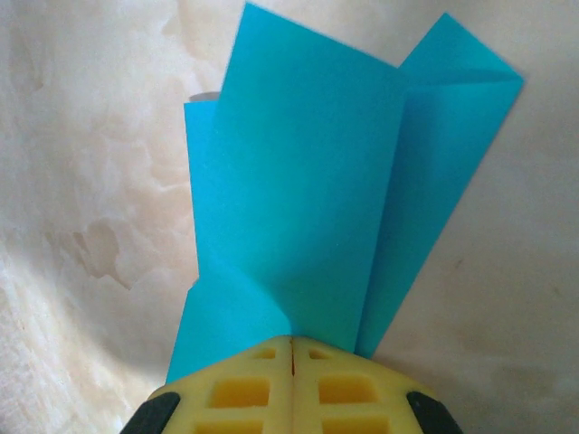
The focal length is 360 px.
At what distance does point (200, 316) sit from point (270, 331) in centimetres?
3.0

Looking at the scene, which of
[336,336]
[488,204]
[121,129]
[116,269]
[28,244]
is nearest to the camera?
[488,204]

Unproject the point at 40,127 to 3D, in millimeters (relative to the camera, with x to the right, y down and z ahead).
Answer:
(-115, -43, 162)

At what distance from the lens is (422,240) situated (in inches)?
2.67

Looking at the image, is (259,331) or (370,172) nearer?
(370,172)

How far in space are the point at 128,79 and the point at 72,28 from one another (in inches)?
1.48

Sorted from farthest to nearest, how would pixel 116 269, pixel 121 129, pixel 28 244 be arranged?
1. pixel 28 244
2. pixel 116 269
3. pixel 121 129

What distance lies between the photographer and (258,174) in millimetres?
88

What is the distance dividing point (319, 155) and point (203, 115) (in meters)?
0.04

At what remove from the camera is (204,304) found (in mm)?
111

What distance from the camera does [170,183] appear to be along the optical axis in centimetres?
11.2

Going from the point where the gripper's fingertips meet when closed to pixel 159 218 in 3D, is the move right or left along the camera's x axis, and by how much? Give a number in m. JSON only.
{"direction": "left", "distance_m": 0.044}

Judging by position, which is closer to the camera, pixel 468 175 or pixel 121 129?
pixel 468 175

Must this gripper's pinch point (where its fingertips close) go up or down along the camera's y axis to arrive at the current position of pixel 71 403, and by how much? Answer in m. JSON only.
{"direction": "down", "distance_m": 0.080}

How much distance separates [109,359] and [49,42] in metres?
0.14

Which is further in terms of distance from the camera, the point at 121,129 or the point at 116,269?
the point at 116,269

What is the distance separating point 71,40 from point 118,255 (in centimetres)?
8.2

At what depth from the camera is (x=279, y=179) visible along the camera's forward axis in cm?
8.4

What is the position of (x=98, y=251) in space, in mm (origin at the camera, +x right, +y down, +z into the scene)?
(-83, 13, 153)

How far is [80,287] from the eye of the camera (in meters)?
0.17

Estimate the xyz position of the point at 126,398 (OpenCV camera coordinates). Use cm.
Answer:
(-7.8, 8.5, 16.9)

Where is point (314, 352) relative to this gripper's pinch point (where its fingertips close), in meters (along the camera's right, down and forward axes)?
(0.005, -0.005, -0.012)

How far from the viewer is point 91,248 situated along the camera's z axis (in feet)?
0.51

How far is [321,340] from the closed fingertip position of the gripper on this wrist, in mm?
12

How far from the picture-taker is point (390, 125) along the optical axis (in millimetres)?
66

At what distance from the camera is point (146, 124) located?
11.3 centimetres
